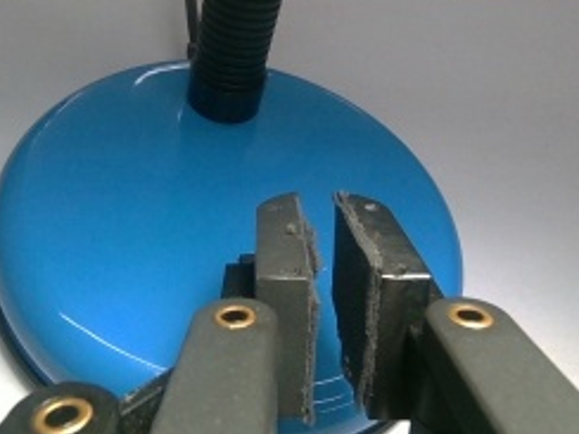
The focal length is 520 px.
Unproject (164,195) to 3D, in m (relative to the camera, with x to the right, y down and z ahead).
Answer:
(-0.034, -0.006, 0.140)

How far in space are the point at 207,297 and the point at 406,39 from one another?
0.213 m

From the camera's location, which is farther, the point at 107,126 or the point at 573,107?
the point at 573,107

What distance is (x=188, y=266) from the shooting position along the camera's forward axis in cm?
12.7

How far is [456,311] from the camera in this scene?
0.245ft

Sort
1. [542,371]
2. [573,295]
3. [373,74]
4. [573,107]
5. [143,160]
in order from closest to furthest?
[542,371] → [143,160] → [573,295] → [373,74] → [573,107]

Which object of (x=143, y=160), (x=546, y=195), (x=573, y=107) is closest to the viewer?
(x=143, y=160)

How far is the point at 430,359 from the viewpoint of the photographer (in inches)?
2.80

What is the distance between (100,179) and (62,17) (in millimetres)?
126

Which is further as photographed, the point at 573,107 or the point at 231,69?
the point at 573,107

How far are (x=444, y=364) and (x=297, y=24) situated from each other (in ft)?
0.758

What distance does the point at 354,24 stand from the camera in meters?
0.279

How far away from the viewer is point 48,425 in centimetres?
5.5

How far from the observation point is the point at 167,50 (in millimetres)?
225

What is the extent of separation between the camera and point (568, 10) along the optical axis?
35.8 cm

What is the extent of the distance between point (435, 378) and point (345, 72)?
0.648ft

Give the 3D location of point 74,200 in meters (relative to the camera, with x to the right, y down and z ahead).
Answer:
(-0.056, -0.004, 0.132)

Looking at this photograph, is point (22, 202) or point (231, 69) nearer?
point (22, 202)

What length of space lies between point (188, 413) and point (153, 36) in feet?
0.684

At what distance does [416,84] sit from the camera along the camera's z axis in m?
0.255

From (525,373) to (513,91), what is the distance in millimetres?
242

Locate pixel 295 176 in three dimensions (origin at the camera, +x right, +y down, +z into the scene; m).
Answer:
(0.002, -0.012, 0.156)

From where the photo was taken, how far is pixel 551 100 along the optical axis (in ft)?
0.904
